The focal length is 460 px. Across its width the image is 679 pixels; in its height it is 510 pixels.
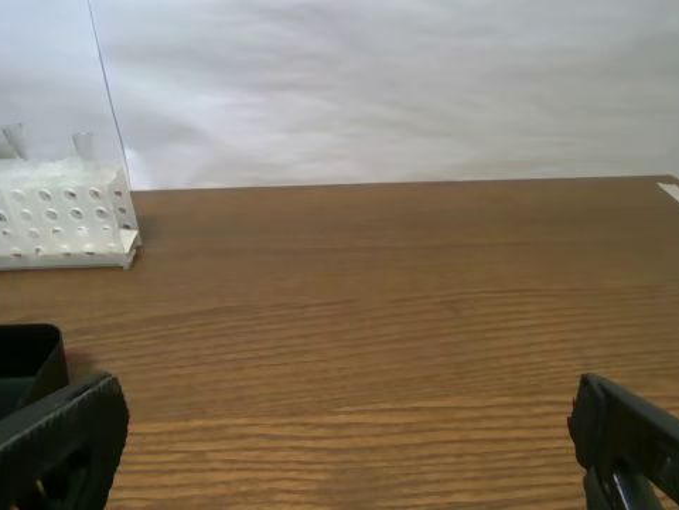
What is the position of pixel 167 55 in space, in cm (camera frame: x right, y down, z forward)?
(-19.8, -23.0, 53.8)

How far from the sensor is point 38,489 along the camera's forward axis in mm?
73

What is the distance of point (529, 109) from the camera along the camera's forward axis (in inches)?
24.07

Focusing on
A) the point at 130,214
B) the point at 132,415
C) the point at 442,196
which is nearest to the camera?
the point at 132,415

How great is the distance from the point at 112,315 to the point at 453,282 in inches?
12.11

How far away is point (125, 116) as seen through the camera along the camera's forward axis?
1.861 feet

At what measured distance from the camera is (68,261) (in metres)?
0.454

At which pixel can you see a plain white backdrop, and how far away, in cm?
[464, 85], 58.6 cm

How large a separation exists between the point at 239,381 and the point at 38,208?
10.26 inches

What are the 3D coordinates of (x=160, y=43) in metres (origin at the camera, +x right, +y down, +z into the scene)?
(-0.203, -0.241, 0.530)

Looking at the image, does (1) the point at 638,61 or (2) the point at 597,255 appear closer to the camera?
(2) the point at 597,255

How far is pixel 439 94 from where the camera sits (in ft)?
1.934

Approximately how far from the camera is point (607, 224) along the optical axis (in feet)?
1.795

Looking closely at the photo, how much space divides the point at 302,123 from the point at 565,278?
360mm

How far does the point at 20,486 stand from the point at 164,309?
35.0cm

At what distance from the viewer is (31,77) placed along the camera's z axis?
0.535 m

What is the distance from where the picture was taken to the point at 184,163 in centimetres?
60.4

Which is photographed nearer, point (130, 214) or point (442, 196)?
point (130, 214)

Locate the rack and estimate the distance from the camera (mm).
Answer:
(24, 220), 431 mm
